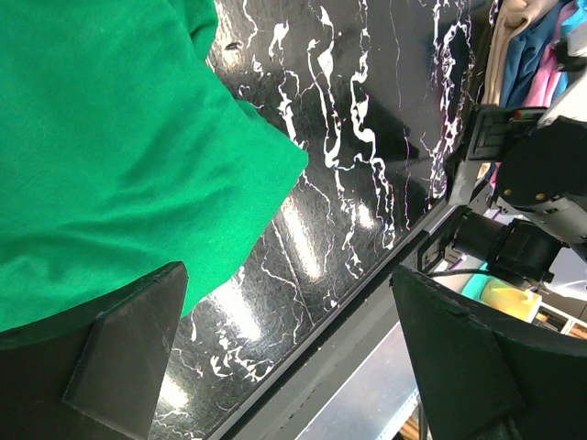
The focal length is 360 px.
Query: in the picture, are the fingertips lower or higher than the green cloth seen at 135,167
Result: lower
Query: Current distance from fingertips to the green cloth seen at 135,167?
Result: 0.087 metres
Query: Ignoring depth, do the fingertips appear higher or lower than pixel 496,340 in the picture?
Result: higher
